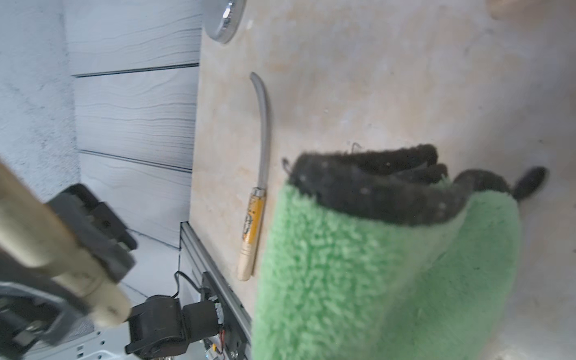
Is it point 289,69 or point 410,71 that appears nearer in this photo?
point 410,71

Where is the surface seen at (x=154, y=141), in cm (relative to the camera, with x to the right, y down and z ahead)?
(-29.9, -7.6, 62.8)

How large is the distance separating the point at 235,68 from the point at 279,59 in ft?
0.414

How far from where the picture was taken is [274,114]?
0.357 m

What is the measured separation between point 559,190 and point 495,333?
0.082 meters

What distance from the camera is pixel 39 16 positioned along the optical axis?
1.594 ft

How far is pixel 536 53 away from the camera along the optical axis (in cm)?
14.7

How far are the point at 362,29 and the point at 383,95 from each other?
2.29 inches

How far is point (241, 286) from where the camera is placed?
0.436 meters

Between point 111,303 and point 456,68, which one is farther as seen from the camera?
point 456,68

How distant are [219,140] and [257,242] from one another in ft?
0.699

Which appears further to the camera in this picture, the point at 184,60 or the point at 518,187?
the point at 184,60

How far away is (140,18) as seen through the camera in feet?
1.812

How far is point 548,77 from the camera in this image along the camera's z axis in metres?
0.142

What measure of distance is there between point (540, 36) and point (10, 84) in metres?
0.687

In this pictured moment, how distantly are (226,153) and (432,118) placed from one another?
0.362 meters

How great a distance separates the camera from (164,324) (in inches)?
15.45

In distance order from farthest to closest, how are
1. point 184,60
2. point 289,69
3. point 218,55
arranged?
1. point 184,60
2. point 218,55
3. point 289,69

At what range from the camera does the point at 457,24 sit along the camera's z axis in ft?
0.591

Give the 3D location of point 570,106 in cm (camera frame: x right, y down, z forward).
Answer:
(13.6, -3.2, 13.5)

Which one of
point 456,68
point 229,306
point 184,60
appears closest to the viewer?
point 456,68

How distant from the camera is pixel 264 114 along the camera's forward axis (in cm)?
36.8

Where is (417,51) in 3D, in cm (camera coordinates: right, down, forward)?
(9.0, -8.2, 20.1)
